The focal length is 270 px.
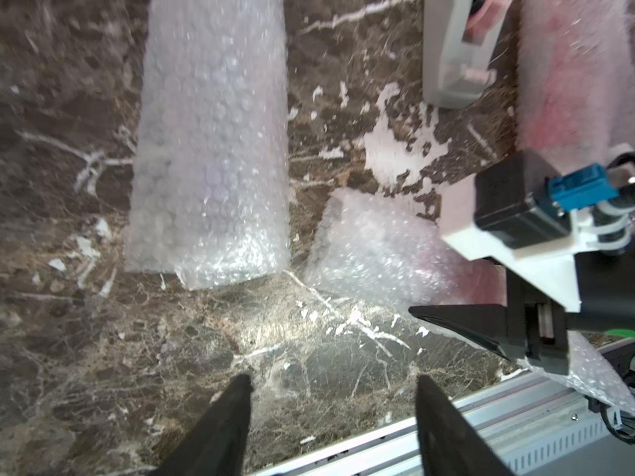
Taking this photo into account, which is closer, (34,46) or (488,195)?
(488,195)

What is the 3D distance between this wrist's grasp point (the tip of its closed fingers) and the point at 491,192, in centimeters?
10.1

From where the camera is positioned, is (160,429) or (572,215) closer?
(572,215)

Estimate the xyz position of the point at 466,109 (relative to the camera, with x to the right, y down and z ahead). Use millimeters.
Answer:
(156, -126, 269)

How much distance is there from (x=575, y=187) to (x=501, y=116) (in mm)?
227

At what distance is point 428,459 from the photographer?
8.4 centimetres

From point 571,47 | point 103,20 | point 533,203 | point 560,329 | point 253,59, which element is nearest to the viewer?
point 533,203

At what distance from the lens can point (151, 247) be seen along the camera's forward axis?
0.537ft

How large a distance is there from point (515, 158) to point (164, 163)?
18.3cm

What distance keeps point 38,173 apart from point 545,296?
0.350 metres

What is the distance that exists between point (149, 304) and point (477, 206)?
246mm

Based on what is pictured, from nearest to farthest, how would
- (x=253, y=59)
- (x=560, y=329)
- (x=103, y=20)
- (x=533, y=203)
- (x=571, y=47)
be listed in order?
1. (x=533, y=203)
2. (x=560, y=329)
3. (x=253, y=59)
4. (x=103, y=20)
5. (x=571, y=47)

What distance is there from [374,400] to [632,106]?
0.358 m

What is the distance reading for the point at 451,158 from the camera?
27.1 centimetres

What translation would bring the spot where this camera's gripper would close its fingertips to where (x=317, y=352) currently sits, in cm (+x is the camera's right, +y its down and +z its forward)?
(-0.5, 5.4, 16.6)

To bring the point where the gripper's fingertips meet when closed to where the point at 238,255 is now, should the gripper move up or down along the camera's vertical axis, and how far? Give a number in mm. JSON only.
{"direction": "up", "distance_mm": 39}

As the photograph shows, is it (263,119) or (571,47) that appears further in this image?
(571,47)

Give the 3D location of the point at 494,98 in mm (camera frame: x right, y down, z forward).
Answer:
(190, -140, 275)

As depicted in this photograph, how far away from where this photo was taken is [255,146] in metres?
0.179

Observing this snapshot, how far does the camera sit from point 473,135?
274 millimetres

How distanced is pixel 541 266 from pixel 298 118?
0.203 meters

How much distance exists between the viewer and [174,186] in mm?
167

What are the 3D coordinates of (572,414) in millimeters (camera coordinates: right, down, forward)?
(348, 225, 344)

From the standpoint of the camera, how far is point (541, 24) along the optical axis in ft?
0.800

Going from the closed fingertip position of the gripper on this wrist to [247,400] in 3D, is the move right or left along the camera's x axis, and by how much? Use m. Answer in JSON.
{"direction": "left", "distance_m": 0.029}

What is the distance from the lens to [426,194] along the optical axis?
0.883 feet

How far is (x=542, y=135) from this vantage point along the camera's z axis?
25.1 cm
